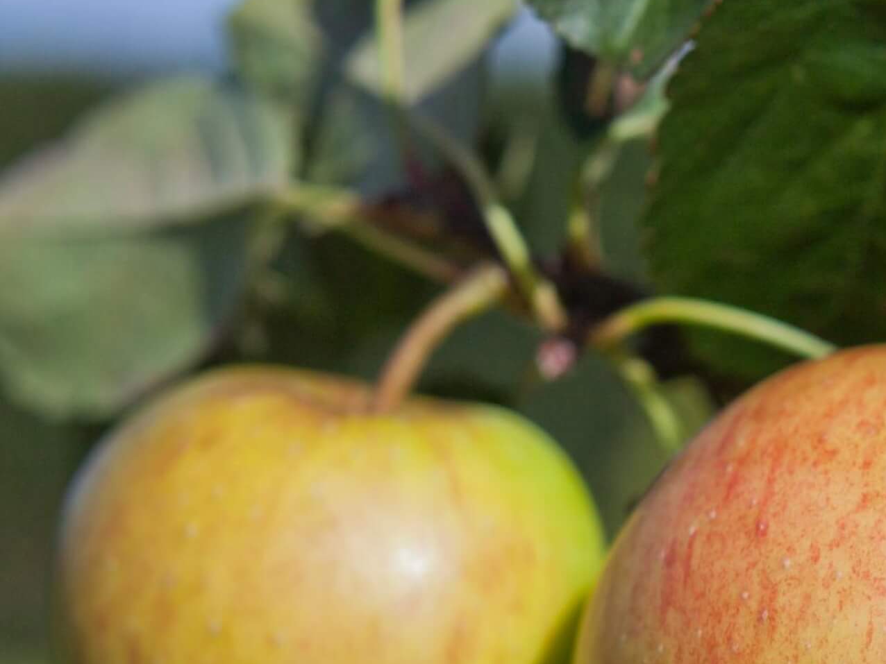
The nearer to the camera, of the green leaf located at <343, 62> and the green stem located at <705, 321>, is the green stem.
